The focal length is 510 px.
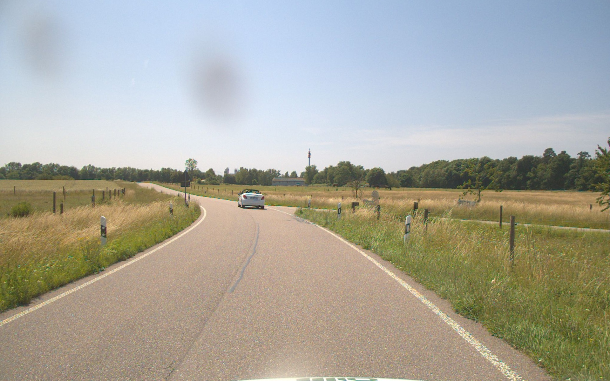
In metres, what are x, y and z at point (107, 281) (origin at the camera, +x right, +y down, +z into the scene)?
(-3.84, 1.70, 9.74)

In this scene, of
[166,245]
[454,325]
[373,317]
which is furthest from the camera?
[166,245]

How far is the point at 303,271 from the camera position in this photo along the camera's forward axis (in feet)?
33.8

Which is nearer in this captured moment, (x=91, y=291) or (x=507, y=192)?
(x=91, y=291)

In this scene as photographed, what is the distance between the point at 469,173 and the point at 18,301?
1376 inches

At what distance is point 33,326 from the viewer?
642 cm

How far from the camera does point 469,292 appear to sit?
6.92 meters

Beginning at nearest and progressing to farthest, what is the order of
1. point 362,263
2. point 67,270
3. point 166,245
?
point 67,270
point 362,263
point 166,245

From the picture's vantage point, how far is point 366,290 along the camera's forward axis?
8.42m

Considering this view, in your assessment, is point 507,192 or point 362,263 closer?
point 362,263

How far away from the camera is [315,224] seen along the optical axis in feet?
84.1

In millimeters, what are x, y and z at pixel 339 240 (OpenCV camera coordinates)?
(1028, 1761, 17937)

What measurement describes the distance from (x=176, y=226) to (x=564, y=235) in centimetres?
1843

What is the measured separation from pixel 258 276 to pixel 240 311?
2823 mm

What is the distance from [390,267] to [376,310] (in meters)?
4.22

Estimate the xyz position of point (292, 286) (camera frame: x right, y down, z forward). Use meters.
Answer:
(-0.30, 1.59, 8.64)

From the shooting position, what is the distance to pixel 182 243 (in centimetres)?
1665

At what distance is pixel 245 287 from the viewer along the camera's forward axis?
28.0 ft

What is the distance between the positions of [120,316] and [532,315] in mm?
5104

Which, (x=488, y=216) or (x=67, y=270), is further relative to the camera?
(x=488, y=216)

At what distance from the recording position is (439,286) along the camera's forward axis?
26.2 ft

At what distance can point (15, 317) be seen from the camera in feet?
22.9

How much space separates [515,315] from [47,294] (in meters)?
6.99
